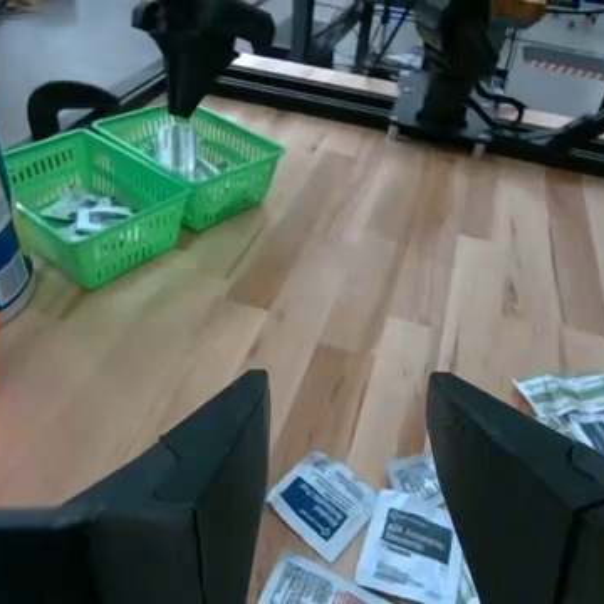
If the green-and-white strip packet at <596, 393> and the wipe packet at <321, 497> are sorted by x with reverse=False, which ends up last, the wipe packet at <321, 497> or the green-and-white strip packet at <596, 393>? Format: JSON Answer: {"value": "the green-and-white strip packet"}
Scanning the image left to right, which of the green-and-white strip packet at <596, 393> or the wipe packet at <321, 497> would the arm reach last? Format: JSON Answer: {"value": "the green-and-white strip packet"}
